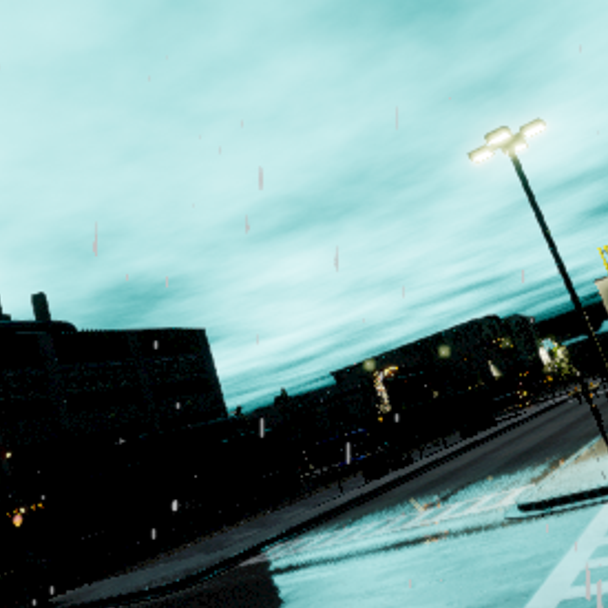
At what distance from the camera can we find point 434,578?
14.4 m

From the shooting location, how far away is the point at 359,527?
25.6m

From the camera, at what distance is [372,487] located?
37385 mm

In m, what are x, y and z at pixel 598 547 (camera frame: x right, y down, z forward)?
(5.06, 4.16, 12.91)

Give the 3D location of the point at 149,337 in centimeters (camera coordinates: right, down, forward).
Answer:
(-1220, 242, 5504)

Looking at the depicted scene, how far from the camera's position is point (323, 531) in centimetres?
2750

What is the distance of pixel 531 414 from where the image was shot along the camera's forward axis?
199ft

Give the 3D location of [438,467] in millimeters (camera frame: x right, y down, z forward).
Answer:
(7327, 8875, 40374)

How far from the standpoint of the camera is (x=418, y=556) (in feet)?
56.1

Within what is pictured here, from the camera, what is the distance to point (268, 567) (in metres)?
22.8

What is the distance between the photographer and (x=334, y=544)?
75.9ft

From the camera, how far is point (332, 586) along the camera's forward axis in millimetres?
16634
